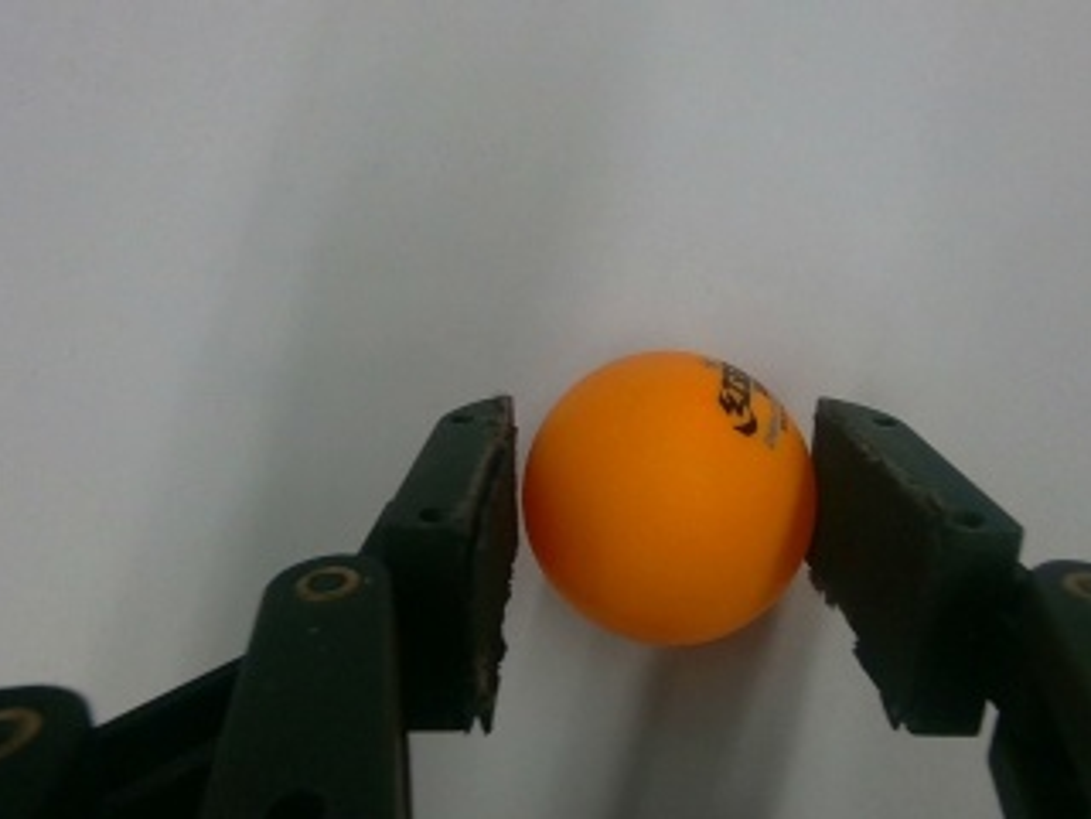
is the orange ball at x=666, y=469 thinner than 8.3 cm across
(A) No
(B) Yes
(B) Yes
